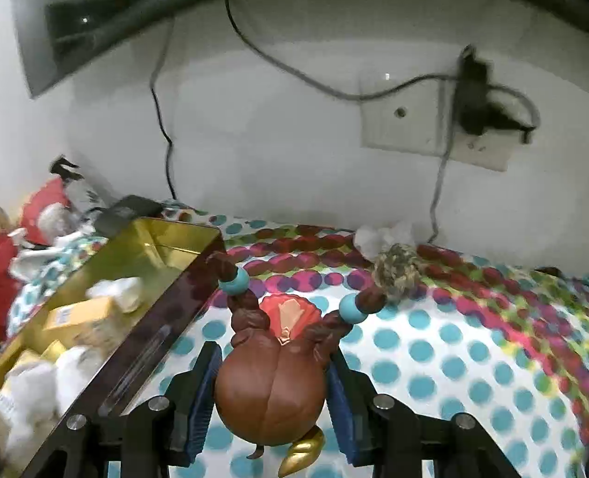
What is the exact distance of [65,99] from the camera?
397mm

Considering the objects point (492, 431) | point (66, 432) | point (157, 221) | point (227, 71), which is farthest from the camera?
point (157, 221)

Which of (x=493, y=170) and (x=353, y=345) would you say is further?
(x=493, y=170)

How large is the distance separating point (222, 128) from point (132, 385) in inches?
12.57

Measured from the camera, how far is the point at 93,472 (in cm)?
4.0

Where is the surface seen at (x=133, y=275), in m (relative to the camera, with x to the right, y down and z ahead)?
(-0.210, 0.043, 0.329)

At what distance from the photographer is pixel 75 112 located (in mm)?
411

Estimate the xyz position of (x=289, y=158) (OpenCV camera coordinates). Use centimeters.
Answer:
(-0.5, -10.1, 34.8)

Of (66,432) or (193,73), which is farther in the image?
(193,73)

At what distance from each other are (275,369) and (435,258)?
0.956 feet

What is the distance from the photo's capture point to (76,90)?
37.7cm

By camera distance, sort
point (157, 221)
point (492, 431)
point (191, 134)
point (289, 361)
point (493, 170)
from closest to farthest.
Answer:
1. point (289, 361)
2. point (492, 431)
3. point (493, 170)
4. point (157, 221)
5. point (191, 134)

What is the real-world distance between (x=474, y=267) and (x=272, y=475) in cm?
30.7

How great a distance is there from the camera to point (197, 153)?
390mm

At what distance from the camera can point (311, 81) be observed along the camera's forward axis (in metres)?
0.280

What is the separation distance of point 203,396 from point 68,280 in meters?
0.298

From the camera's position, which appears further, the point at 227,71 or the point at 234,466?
the point at 227,71

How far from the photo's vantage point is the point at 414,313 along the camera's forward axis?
253mm

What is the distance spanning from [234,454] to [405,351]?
0.164 meters

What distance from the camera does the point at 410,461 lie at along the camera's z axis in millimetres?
48

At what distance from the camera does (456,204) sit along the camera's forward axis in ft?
0.976

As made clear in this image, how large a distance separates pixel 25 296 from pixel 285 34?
533 mm

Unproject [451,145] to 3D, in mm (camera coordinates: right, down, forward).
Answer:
(166, -103, 259)
